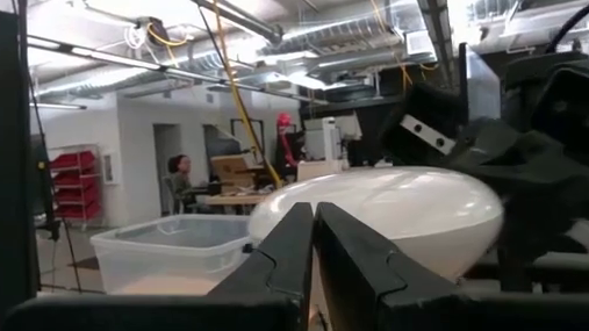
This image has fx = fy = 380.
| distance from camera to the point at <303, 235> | 82 mm |
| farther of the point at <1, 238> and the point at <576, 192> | the point at <1, 238> |
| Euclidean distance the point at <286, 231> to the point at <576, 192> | 205 mm |
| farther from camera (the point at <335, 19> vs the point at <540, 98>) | the point at <335, 19> |
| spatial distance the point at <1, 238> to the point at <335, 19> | 3703 mm |
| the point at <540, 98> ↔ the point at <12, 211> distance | 1054 mm |
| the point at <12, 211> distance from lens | 874 mm |
